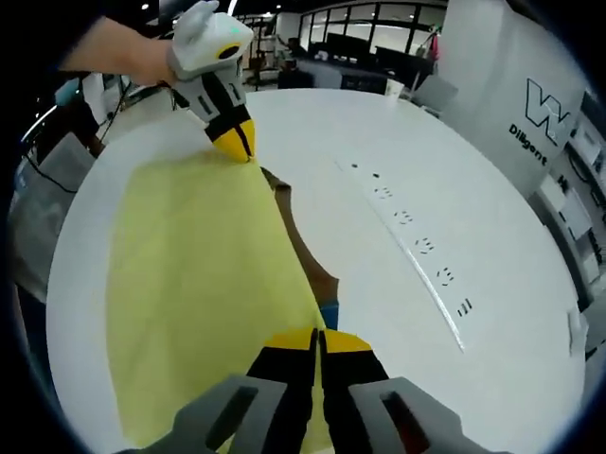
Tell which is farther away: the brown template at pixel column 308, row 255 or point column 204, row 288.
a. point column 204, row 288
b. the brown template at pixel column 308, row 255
b
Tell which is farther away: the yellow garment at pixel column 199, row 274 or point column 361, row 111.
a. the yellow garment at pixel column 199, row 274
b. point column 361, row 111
b
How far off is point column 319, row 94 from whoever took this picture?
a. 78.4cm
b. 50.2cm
b
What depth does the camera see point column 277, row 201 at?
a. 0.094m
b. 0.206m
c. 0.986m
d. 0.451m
b
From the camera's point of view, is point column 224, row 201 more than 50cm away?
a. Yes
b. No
b
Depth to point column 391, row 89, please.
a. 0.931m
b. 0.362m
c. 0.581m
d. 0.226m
c
